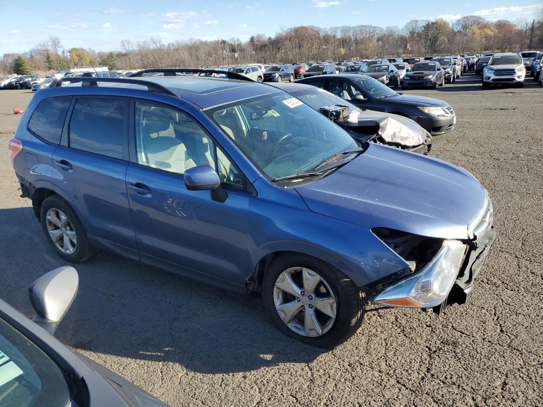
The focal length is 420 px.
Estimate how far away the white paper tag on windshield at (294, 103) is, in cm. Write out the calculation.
Endpoints: (282, 100), (303, 104)
Real size ~ 21.7 cm
Size in the image = sqrt((303 - 282)**2 + (104 - 100)**2) = 21 px
Distance from the camera = focal length * real size / size in the image = 420 * 21.7 / 21 = 434.0 cm
